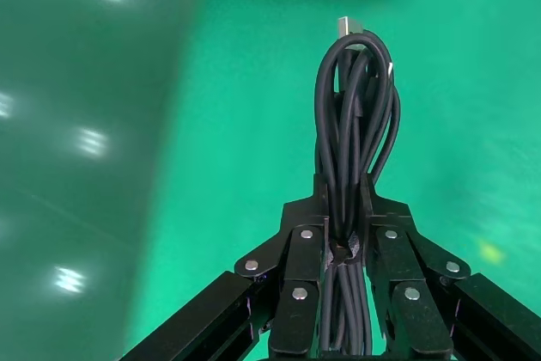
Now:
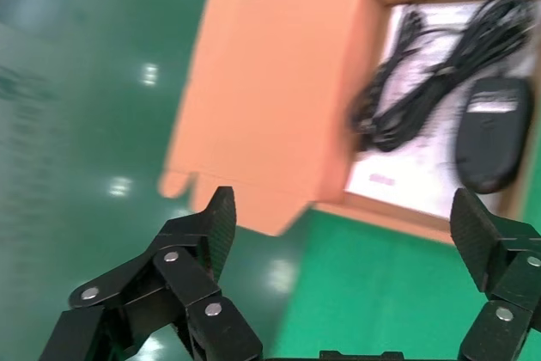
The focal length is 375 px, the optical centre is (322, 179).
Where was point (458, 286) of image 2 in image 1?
[381, 20]
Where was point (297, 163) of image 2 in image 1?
out of view
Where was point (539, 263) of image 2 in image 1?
on the gripper
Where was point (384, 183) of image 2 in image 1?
out of view
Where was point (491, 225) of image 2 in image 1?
on the gripper
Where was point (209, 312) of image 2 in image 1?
on the gripper
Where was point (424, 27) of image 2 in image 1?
out of view
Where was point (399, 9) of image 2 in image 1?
out of view
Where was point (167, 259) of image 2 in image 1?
on the gripper
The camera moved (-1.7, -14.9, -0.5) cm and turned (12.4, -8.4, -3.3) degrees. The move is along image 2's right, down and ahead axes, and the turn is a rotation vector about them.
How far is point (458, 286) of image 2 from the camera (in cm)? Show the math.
In image 1: (381, 20)
Lens distortion: small
With the camera's turn undone = (381, 20) rotated by (-12.4, 8.4, 3.3) degrees = (440, 110)
Shift in y = 110 − 286 = -176 px
Pixels from centre = 110 − 179 = -69 px
Depth = (focal length × move down − pixels from centre × move ahead) ÷ shift = (375 × (-14.9) − (-69) × (-0.5)) ÷ (-176) = (-5587.5 − 34.5) ÷ (-176) = -5622 ÷ (-176) = 31.9 cm
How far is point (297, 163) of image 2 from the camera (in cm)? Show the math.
In image 1: out of view, so can't triangulate
Depth by eye ≈ 38.5 cm
